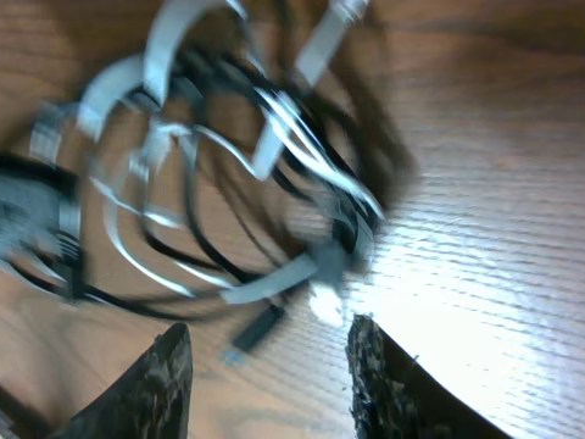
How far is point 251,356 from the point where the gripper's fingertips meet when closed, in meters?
0.15

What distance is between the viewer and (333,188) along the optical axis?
0.18 m

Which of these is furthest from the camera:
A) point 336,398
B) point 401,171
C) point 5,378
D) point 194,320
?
point 5,378

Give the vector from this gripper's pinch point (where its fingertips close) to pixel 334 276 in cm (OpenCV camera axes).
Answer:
(2.7, -0.8, 9.5)

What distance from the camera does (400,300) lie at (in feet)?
0.58

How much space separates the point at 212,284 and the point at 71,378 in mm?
261

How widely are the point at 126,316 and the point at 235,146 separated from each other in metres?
0.18

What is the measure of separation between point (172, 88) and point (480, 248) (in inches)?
6.55

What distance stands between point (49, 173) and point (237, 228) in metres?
0.10

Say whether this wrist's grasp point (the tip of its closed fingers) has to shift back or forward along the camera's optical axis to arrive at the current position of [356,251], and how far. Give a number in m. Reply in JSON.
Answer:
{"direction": "forward", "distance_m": 0.086}

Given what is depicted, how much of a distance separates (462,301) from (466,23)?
10.2cm

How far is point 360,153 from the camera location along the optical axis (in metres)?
0.17

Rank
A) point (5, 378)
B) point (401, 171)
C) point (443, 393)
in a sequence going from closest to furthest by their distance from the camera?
point (443, 393)
point (401, 171)
point (5, 378)

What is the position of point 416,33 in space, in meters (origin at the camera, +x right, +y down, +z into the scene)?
(0.044, -0.066, 0.144)

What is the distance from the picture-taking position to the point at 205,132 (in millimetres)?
205

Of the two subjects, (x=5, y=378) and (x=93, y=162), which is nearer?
(x=93, y=162)

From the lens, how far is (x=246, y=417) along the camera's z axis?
25.3 centimetres

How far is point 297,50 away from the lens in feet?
0.55

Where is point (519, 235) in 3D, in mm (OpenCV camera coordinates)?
(80, 6, 146)

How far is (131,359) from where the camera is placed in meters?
0.31

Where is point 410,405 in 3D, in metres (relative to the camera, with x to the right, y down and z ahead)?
(0.019, 0.030, 0.065)

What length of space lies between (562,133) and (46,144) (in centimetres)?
31.7

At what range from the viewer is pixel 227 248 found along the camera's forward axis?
22.0cm

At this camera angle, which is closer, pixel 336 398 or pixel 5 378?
pixel 336 398

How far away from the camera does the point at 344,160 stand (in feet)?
0.56

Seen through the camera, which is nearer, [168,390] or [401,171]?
[168,390]

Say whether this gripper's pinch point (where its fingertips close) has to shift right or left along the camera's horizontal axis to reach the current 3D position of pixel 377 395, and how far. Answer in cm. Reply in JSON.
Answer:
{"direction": "right", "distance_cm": 2.5}
